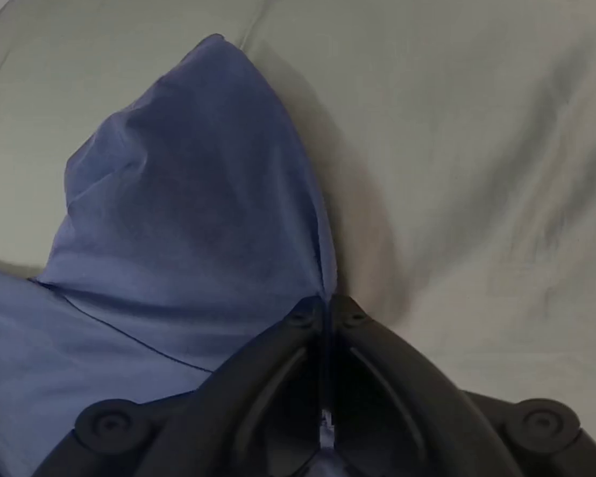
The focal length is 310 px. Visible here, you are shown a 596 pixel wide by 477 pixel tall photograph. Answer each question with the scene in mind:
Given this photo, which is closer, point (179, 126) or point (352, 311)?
point (352, 311)

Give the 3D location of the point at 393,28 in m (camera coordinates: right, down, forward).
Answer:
(0.052, -0.115, 0.135)

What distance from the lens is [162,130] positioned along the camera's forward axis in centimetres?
14.6

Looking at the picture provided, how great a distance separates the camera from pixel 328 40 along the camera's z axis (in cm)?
14.3

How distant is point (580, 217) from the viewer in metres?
0.102

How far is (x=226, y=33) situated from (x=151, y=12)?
0.098 metres

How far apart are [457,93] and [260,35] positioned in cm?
11.9

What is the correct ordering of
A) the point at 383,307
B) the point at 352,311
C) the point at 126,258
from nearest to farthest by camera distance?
the point at 352,311 → the point at 383,307 → the point at 126,258

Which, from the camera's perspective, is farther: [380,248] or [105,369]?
[105,369]

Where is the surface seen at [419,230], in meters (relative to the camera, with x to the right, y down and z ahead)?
(0.050, -0.002, 0.120)

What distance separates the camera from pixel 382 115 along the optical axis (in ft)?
0.427

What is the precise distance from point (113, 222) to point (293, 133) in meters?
0.105

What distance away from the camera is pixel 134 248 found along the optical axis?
0.143 metres

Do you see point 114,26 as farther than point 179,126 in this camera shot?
Yes

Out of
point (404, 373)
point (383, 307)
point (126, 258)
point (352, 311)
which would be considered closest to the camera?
point (404, 373)

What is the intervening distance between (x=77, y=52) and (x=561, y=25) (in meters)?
0.401

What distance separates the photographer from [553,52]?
0.111 m

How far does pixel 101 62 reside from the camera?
0.620 feet

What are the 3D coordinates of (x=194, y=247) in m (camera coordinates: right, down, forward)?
(-0.048, 0.005, 0.139)

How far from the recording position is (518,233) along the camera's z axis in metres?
0.110

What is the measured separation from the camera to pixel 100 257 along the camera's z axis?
0.482ft

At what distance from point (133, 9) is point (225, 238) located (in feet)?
0.776

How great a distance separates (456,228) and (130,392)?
186 mm
